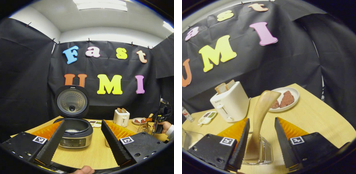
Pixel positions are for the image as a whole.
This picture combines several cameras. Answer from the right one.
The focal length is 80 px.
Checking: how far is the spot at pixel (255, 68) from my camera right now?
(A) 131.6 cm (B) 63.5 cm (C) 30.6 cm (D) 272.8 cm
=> (B)
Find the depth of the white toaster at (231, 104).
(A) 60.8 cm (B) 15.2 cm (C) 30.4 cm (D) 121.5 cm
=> (C)
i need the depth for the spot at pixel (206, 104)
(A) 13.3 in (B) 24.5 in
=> (B)
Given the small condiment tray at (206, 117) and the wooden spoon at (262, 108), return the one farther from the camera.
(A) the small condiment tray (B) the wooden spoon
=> (A)
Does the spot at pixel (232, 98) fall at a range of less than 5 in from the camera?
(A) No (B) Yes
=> (A)
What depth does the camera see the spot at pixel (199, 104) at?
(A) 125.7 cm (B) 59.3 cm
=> (B)
